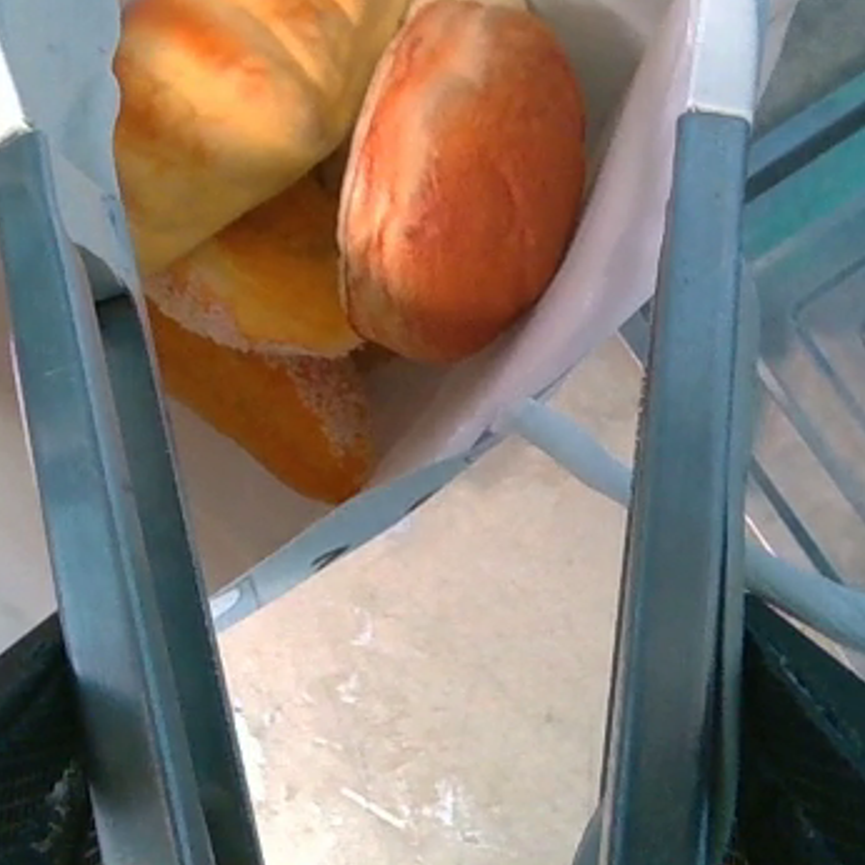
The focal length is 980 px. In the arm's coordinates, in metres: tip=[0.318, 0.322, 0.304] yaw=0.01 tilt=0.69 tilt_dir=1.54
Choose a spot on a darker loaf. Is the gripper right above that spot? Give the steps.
Darker loaf: at (251, 373)
Spot straight below the gripper: (395, 553)
Offset right in the image ≈ -0.047 m
Offset up in the image ≈ 0.060 m
Image right, in the arm's axes = (cos(yaw), sin(yaw)) = (cos(0.01), sin(0.01)) = (1.000, 0.010)
Image up, in the arm's axes = (-sin(yaw), cos(yaw)) = (-0.010, 1.000)
Move = offset right · image right + offset up · image up = -0.047 · (1.000, 0.010) + 0.060 · (-0.010, 1.000) = (-0.048, 0.060) m
Goal = tip + move = (0.318, 0.322) + (-0.048, 0.060) = (0.270, 0.382) m
Length of the move = √((-0.048)² + 0.060²) = 0.077 m
Lined up (within 0.02 m)? 0.077 ≥ 0.02, so no
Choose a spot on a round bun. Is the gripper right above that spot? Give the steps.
Round bun: at (466, 181)
Spot straight below the gripper: (395, 553)
Offset right in the image ≈ 0.016 m
Offset up in the image ≈ 0.088 m
Image right, in the arm's axes = (cos(yaw), sin(yaw)) = (cos(0.01), sin(0.01)) = (1.000, 0.010)
Image up, in the arm's axes = (-sin(yaw), cos(yaw)) = (-0.010, 1.000)
Move = offset right · image right + offset up · image up = 0.016 · (1.000, 0.010) + 0.088 · (-0.010, 1.000) = (0.015, 0.088) m
Goal = tip + move = (0.318, 0.322) + (0.015, 0.088) = (0.333, 0.410) m
Length of the move = √(0.015² + 0.088²) = 0.089 m
Lined up (within 0.02 m)? 0.089 ≥ 0.02, so no
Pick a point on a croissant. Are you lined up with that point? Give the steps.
Croissant: at (258, 31)
Spot straight below the gripper: (395, 553)
Offset right in the image ≈ -0.036 m
Offset up in the image ≈ 0.137 m
Image right, in the arm's axes = (cos(yaw), sin(yaw)) = (cos(0.01), sin(0.01)) = (1.000, 0.010)
Image up, in the arm's axes = (-sin(yaw), cos(yaw)) = (-0.010, 1.000)
Move = offset right · image right + offset up · image up = -0.036 · (1.000, 0.010) + 0.137 · (-0.010, 1.000) = (-0.037, 0.137) m
Goal = tip + move = (0.318, 0.322) + (-0.037, 0.137) = (0.281, 0.459) m
Length of the move = √((-0.037)² + 0.137²) = 0.142 m
Lined up (within 0.02 m)? 0.142 ≥ 0.02, so no
